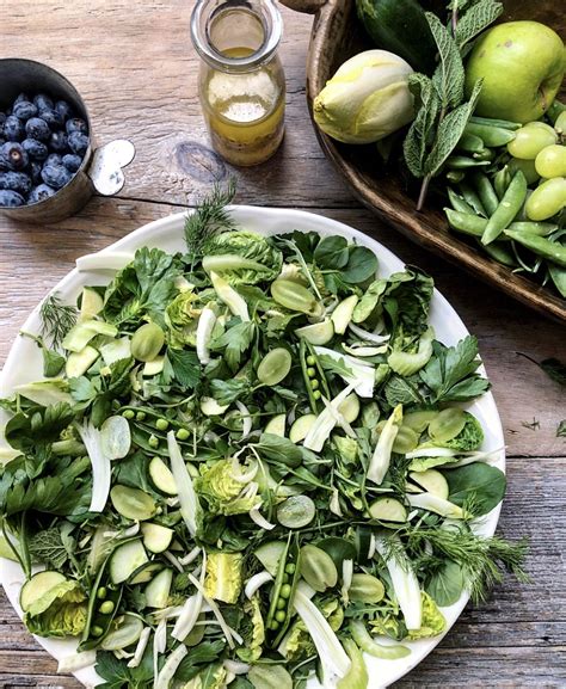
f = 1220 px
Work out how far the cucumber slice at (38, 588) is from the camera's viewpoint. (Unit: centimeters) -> I'd say 70.4 centimetres.
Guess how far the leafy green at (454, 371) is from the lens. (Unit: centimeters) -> Close to 72.0 centimetres.
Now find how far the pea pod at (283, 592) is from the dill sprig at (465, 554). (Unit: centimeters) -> 10.8 centimetres
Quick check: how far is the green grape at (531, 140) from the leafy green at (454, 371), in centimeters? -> Just about 14.5 centimetres.
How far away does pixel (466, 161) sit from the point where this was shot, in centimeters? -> It's roughly 72.9 centimetres from the lens.
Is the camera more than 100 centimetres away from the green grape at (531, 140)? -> Nope
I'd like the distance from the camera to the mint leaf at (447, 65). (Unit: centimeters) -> About 69.5 centimetres.
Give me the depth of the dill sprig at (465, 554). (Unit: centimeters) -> That's 70.8 centimetres.
